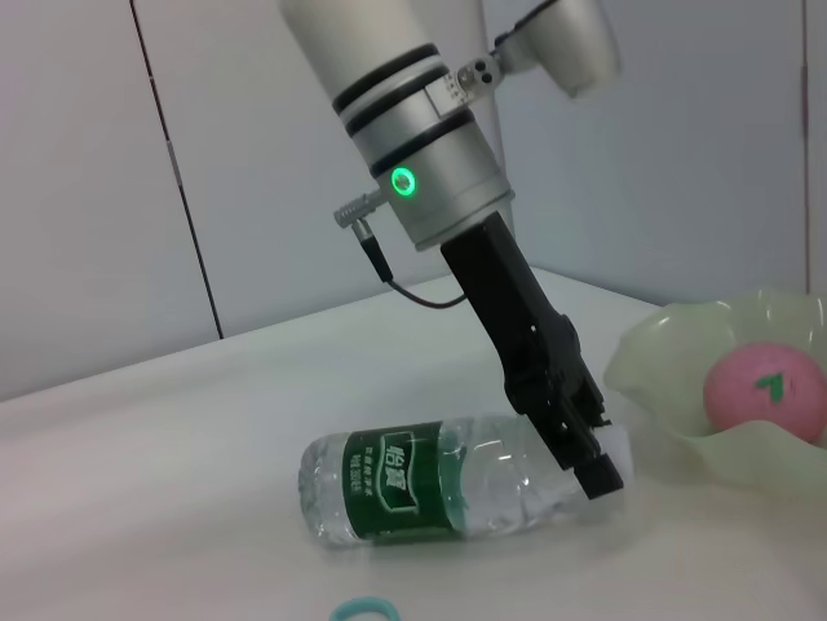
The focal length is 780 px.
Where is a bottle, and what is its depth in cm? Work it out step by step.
Pixel: (463, 478)
Edge pixels: (436, 423), (447, 535)
Span in the image = √((447 − 436)² + (535 − 423)²) = 113 px
Physical span ≈ 5.9 cm
Distance from the camera = focal length × physical span / span in the image = 780 × 5.9 / 113 = 40.7 cm
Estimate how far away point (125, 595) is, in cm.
43.0
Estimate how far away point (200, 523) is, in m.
0.490
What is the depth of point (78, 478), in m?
0.577
